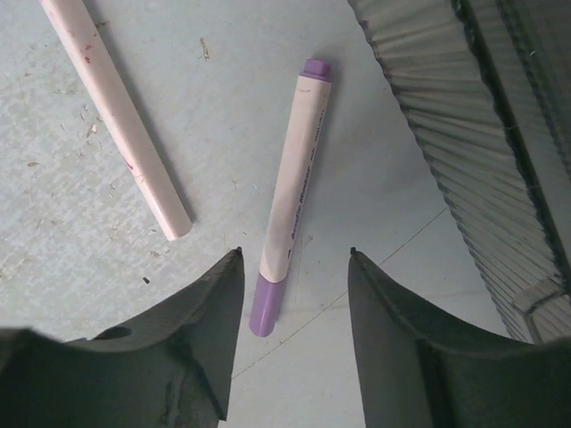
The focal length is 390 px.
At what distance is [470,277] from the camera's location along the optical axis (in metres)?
0.185

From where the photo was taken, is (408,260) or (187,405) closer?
(187,405)

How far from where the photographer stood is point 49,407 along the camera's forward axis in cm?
3.8

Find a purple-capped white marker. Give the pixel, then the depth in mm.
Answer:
[288, 212], 167 mm

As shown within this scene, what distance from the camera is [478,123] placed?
0.060m

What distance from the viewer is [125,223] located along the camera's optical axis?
16.9 centimetres

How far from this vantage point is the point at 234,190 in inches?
6.51

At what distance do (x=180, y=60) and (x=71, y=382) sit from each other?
13.2 centimetres

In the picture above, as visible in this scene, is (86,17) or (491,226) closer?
(491,226)

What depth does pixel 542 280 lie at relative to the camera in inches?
2.62

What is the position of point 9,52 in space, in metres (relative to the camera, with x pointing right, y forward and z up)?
(-0.102, 0.144, 0.060)

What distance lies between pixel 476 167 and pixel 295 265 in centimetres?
11.7

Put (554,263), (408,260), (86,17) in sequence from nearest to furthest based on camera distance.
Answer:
(554,263), (86,17), (408,260)

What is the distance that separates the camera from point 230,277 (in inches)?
4.50

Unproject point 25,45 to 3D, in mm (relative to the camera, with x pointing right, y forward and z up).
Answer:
(-95, 144, 62)

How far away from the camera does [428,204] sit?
0.560 feet

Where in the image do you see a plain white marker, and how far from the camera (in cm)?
[116, 114], 14.7 cm

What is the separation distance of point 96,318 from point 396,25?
17.9 cm

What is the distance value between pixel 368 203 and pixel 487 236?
0.085m
